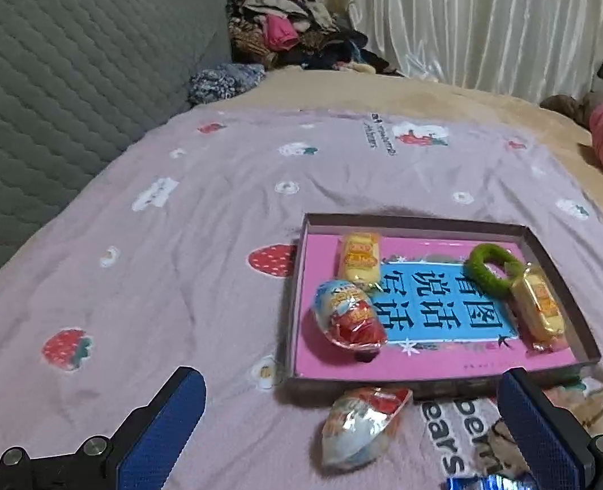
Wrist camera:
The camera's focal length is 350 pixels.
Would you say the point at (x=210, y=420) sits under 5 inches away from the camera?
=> No.
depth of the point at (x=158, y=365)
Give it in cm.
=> 28.5 centimetres.
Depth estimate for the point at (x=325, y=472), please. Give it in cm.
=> 21.4 centimetres.
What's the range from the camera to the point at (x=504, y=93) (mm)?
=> Its depth is about 2234 millimetres.
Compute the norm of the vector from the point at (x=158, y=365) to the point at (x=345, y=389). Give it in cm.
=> It's about 16.8 centimetres.
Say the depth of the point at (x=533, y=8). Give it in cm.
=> Maybe 178.3 centimetres.
